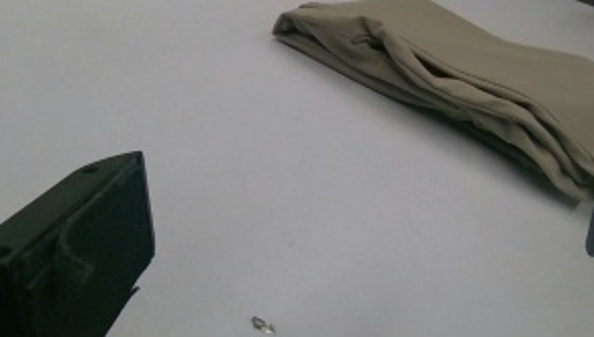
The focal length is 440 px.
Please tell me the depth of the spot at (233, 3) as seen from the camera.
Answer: 358 mm.
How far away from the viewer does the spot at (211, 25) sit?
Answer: 317 mm.
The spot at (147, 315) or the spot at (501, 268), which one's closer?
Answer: The spot at (147, 315).
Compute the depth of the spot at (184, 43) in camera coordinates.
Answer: 289 mm.
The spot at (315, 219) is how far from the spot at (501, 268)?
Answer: 81 mm.
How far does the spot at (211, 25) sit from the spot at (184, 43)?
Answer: 37 mm.
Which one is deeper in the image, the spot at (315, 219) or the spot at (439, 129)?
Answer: The spot at (439, 129).
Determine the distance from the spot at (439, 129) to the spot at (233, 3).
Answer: 202 mm.
